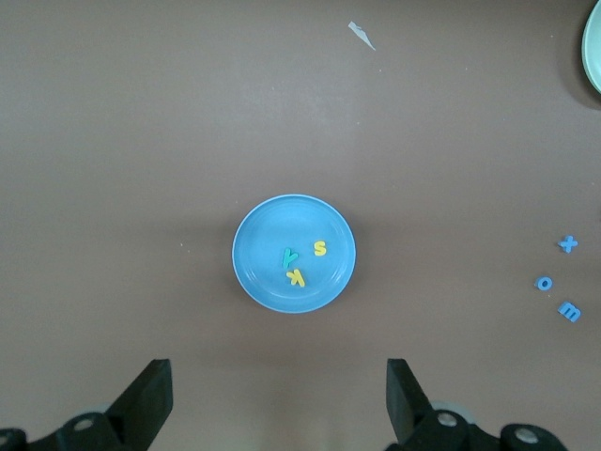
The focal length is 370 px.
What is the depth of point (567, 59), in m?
0.561
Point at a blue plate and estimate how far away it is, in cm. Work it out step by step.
Location: (293, 249)
Edges: (232, 253), (355, 253)
Size in pixels = 355 - 232 = 123 px
Real size ≈ 19.7 cm
Distance = focal length * real size / size in pixels = 370 * 19.7 / 123 = 59.3 cm
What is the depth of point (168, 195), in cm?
58.1
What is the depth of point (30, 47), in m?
0.528
